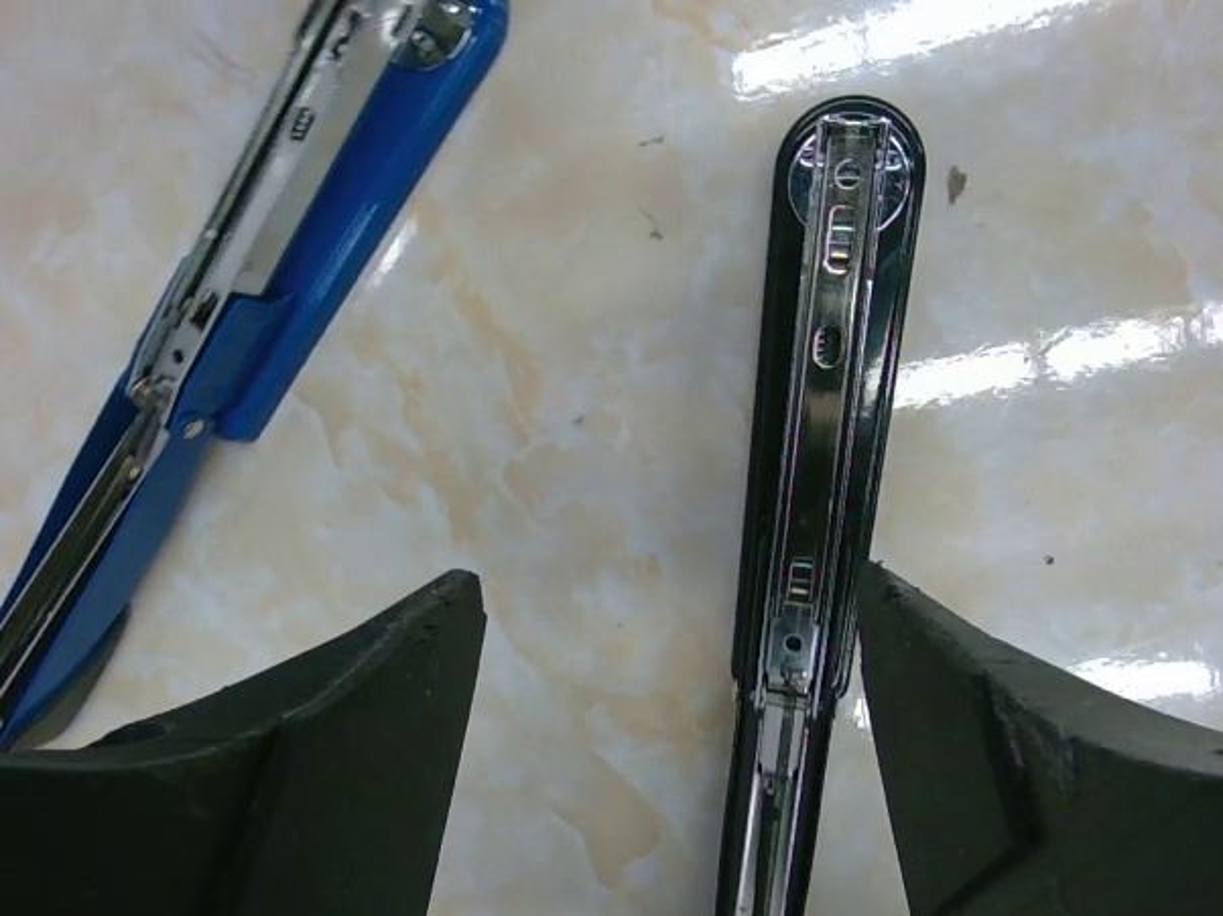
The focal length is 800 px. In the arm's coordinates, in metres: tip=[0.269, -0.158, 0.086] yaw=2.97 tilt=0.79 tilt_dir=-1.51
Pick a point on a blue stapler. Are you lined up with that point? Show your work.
Blue stapler: at (376, 82)
Spot straight below the gripper: (728, 530)
Gap right in the image ≈ -0.083 m
Gap up in the image ≈ 0.115 m
Image right, in the arm's axes = (cos(yaw), sin(yaw)) = (cos(2.97), sin(2.97)) = (-0.985, 0.171)
Image up, in the arm's axes = (-sin(yaw), cos(yaw)) = (-0.171, -0.985)
Move = gap right × image right + gap up × image up = -0.083 × (-0.985, 0.171) + 0.115 × (-0.171, -0.985) = (0.062, -0.127) m
Target = tip + move = (0.269, -0.158) + (0.062, -0.127) = (0.331, -0.285) m
Length of the move = √(0.062² + (-0.127)²) = 0.141 m
Lined up (within 0.02 m)? 0.141 ≥ 0.02, so no
